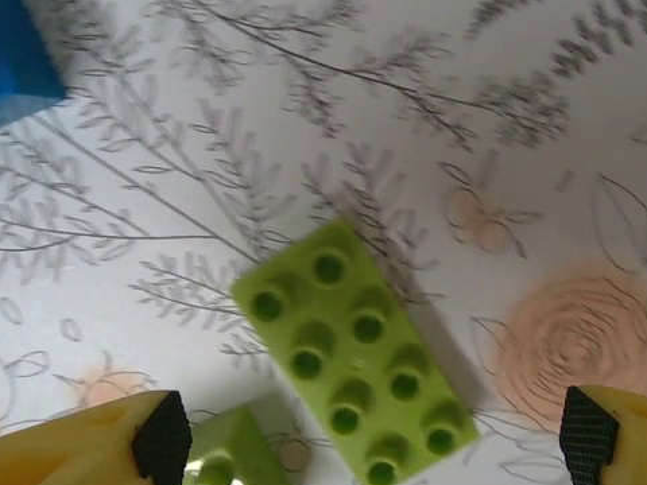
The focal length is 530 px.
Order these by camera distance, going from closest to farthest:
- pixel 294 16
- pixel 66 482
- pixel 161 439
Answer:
pixel 66 482 → pixel 161 439 → pixel 294 16

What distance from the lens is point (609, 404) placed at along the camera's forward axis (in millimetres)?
78

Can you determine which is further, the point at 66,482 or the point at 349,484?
the point at 349,484

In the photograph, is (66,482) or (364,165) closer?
(66,482)

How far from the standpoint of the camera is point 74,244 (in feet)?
0.441

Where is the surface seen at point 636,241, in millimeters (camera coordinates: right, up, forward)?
(77, 0, 123)

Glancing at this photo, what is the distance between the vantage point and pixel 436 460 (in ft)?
0.418

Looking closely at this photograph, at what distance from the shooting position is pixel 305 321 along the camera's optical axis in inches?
4.81

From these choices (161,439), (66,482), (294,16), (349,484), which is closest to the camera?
(66,482)

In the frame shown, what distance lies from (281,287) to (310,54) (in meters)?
0.054

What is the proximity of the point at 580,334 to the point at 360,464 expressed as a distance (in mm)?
63

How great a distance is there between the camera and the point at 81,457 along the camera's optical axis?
0.239ft

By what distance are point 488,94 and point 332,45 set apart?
0.126ft

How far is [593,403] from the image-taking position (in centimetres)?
8.0

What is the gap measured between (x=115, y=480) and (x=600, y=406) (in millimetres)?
71

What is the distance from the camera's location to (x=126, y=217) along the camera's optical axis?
0.433 ft

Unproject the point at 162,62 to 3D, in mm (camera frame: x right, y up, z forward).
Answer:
(-37, 42, 124)

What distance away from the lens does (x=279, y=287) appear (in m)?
0.120

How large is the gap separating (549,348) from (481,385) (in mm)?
20

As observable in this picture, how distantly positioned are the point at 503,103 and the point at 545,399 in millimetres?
76

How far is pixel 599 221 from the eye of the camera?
0.402ft

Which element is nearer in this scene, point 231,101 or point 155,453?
point 155,453

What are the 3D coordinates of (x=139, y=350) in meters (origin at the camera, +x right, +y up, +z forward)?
(-0.046, -0.027, 0.139)
